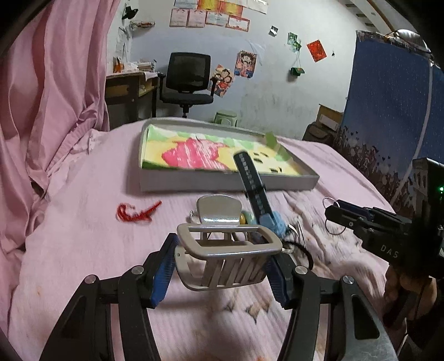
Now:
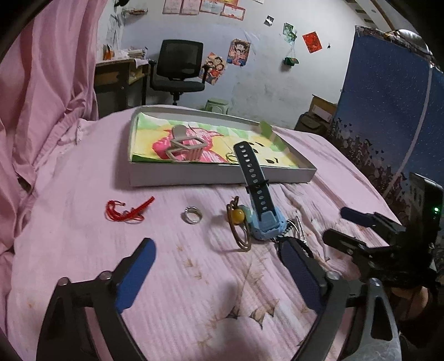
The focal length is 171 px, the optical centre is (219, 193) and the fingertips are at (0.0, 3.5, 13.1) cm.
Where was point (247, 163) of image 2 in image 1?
[246, 171]
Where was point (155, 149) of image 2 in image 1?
[164, 158]
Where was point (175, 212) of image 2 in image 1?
[180, 215]
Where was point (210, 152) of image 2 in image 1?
[216, 161]
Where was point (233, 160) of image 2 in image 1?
[235, 169]
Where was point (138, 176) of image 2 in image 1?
[147, 181]
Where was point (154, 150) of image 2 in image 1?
[163, 159]
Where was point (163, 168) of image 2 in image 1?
[171, 175]
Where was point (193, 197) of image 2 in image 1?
[197, 202]
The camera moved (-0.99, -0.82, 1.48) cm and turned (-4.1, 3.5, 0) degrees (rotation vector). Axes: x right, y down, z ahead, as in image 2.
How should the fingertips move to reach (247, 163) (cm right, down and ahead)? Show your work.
In image 1: (246, 171)
Lens distortion: small
Corrected for the turn = (246, 171) rotated by (4.1, -3.5, 0) degrees = (236, 159)
Disparity in x = 236 − 247 = -11 px
Pixels from centre = 236 − 219 = 17 px
Depth = (focal length × move right − pixels from centre × move ahead) ÷ disparity = (171 × (-0.99) − 17 × 1.48) ÷ (-11) = (-169.29 − 25.16) ÷ (-11) = -194.45 ÷ (-11) = 17.7 cm
Right of the camera = (x − centre x) × depth ÷ focal length = (247 − 219) × 17.7 ÷ 171 = 2.9 cm
Down from the camera = (y − centre y) × depth ÷ focal length = (163 − 193) × 17.7 ÷ 171 = -3.1 cm
Offset = (right, down, depth) − fingertips = (2.9, -3.1, 17.7) − (0.0, 3.5, 13.1) = (2.9, -6.6, 4.6) cm
Would the fingertips close on that exact spot? no
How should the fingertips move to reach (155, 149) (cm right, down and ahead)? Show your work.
In image 1: (164, 158)
Lens distortion: small
Corrected for the turn = (164, 158) rotated by (4.1, -3.5, 0) degrees = (151, 144)
Disparity in y = 144 − 149 = -5 px, too small to triangulate
Depth ≈ 25.9 cm
Right of the camera ≈ -10.4 cm
Down from the camera ≈ -7.1 cm
Offset = (right, down, depth) − fingertips = (-10.4, -7.1, 25.9) − (0.0, 3.5, 13.1) = (-10.4, -10.6, 12.8) cm
Would the fingertips close on that exact spot? no
